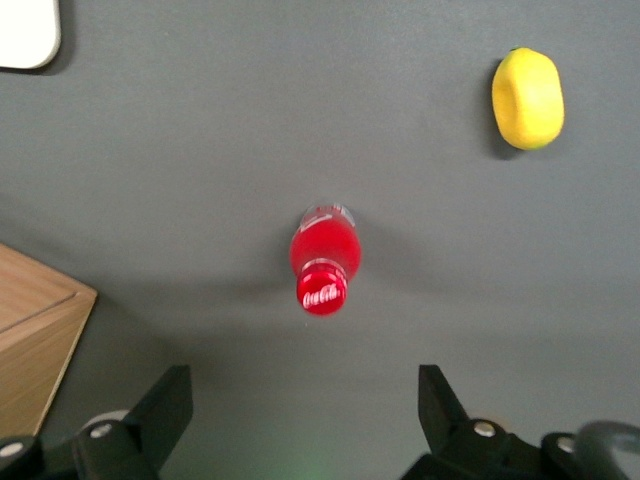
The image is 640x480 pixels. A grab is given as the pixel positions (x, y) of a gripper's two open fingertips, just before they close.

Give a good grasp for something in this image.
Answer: [[282, 265], [362, 265]]

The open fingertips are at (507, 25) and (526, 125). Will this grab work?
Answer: No

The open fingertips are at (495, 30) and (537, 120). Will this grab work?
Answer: No

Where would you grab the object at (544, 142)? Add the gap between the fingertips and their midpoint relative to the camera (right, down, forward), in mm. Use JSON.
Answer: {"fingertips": [[476, 105], [566, 97]], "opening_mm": 80, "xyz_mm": [174, -123, 338]}

